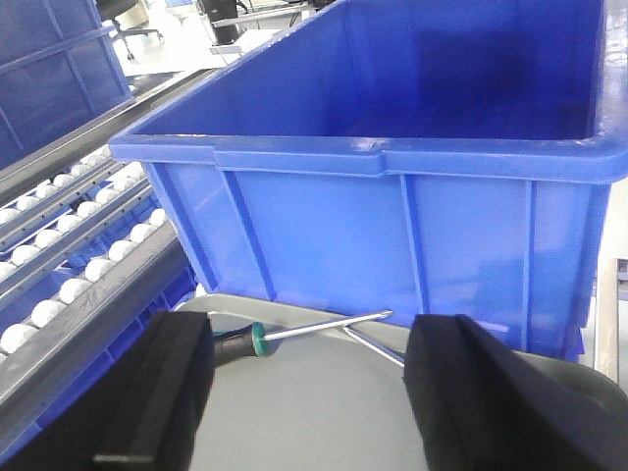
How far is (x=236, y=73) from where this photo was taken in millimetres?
487

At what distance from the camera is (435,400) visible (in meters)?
0.091

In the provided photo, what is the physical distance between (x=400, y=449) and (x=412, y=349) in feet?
0.711

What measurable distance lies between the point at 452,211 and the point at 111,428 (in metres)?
0.237

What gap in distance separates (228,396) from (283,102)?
0.332m

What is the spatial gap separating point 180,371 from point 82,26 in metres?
1.147

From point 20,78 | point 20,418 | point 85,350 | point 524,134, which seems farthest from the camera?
point 20,78

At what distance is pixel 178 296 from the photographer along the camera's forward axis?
0.542m

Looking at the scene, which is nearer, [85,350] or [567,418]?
[567,418]

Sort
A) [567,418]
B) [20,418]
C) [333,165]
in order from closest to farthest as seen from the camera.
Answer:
[567,418] → [333,165] → [20,418]

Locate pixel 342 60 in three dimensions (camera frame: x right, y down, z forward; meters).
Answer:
(0.041, -0.220, 0.674)

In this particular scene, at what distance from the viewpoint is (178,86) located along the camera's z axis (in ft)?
3.693

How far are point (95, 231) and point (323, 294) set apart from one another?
431mm

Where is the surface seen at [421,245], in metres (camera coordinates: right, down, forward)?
(0.069, 0.017, 0.308)

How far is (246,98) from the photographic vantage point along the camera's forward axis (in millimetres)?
501

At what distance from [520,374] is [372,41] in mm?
675

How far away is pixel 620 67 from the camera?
11.50 inches

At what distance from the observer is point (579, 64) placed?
599mm

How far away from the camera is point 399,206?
0.296m

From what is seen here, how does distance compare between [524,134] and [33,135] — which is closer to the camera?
[524,134]

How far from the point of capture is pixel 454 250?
11.76 inches

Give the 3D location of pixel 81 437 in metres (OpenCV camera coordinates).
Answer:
(-0.034, 0.032, 0.072)

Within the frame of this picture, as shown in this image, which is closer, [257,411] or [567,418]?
[567,418]
